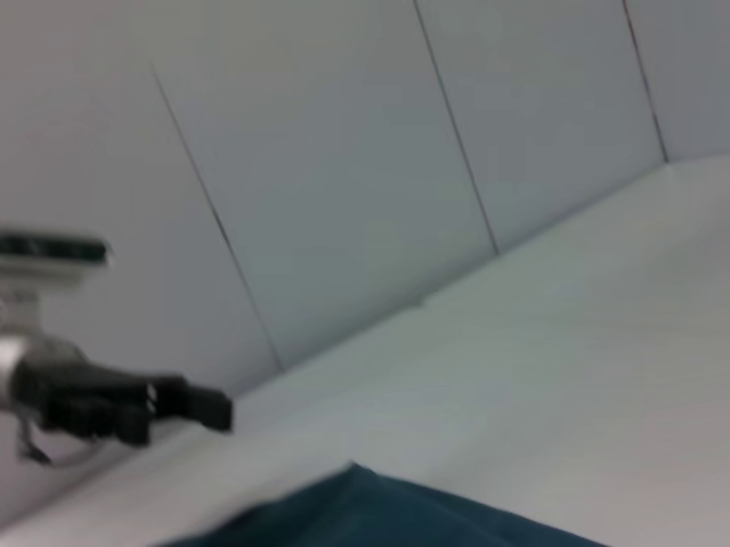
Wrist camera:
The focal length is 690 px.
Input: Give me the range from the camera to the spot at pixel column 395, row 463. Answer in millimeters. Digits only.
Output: 582
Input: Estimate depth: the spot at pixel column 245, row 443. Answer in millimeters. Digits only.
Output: 751
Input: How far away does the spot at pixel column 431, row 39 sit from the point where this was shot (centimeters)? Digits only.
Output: 101.9
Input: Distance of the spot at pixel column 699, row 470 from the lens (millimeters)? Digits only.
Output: 429
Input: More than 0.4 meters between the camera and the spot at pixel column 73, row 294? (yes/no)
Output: yes
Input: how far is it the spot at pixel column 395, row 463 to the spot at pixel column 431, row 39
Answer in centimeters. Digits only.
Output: 67.2
